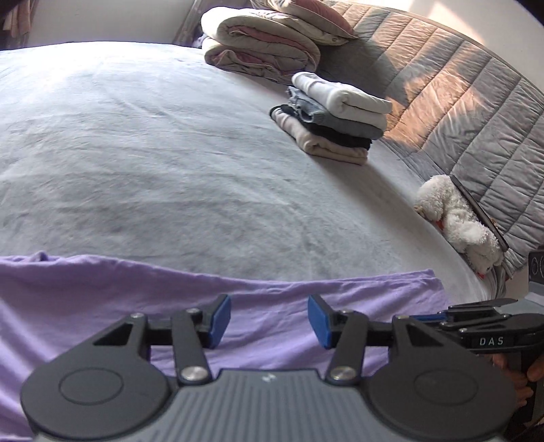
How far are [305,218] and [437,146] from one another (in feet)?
2.34

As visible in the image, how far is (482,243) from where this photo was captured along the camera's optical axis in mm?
433

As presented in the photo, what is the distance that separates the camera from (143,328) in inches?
3.27

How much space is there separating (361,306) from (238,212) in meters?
0.17

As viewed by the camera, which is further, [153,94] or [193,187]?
[153,94]

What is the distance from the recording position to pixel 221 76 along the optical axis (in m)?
0.73

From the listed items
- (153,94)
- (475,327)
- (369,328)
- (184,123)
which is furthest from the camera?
(153,94)

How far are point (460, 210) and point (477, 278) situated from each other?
17.9 centimetres

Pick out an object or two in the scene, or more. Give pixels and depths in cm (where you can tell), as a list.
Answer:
- quilted grey headboard (476, 112)
- white fluffy toy dog (457, 221): 50.2 cm
- grey plush bed cover (153, 163): 28.4 cm
- rolled pink-and-beige bedding (261, 51): 86.1 cm

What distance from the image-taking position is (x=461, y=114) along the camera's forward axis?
0.61m

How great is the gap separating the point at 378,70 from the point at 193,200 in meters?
1.05

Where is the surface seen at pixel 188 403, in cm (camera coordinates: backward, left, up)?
(-4.7, 1.8, -3.7)

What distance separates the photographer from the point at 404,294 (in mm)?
284

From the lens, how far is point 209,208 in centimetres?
26.7

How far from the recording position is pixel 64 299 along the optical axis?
0.14m

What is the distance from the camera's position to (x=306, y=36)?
2.848 ft

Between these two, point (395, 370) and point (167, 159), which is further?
point (167, 159)

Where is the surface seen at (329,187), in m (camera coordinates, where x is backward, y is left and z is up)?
(-0.421, -0.106, 0.089)
